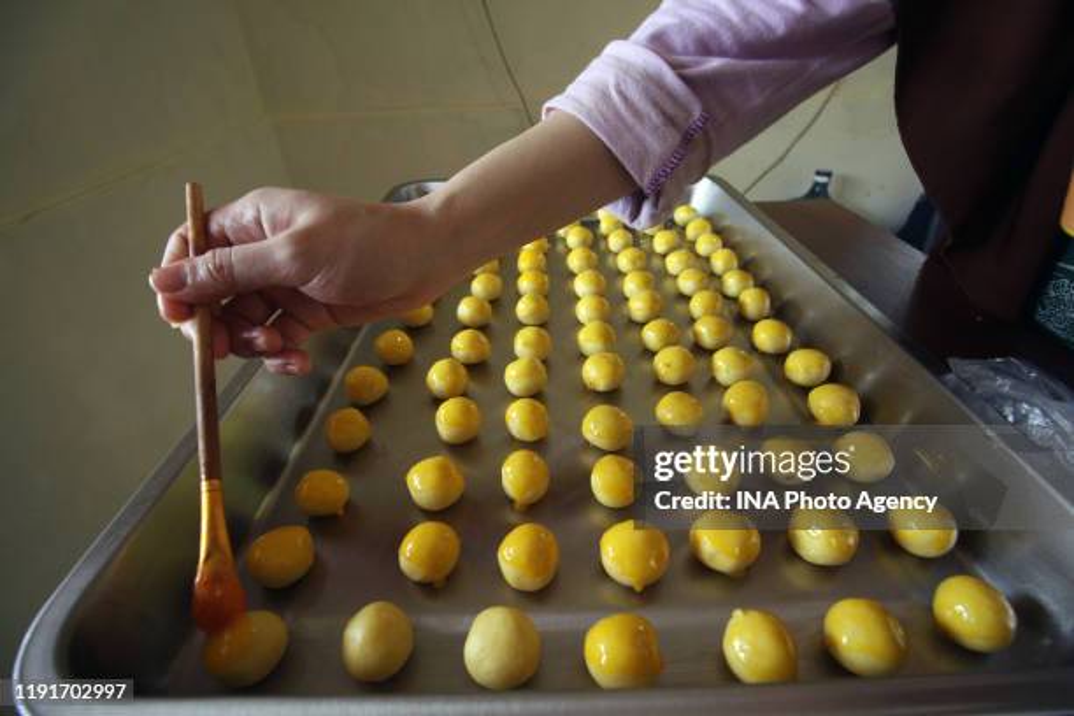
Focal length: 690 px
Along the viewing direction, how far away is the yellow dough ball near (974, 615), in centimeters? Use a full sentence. Seen from the camera, the yellow dough ball near (974, 615) lies at a depth of 21 cm.
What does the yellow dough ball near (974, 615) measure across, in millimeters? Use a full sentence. Measured across, the yellow dough ball near (974, 615) comes to 20 mm.
